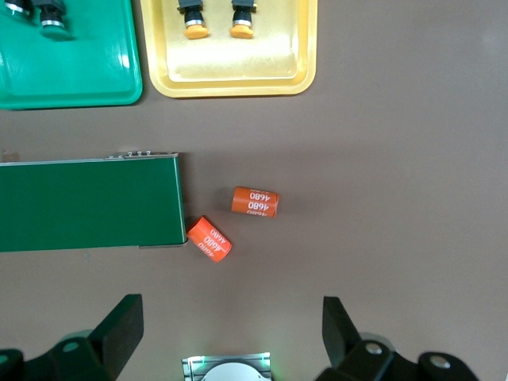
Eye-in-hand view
1. Is the orange cylinder at [249, 202]'s width bigger than 2cm? Answer yes or no.
Yes
2. What length does the orange cylinder at [249, 202] have? No need to be exact.
Around 8cm long.
3. From the camera, how far is the yellow tray at [272, 63]? No need to be exact.
51cm.
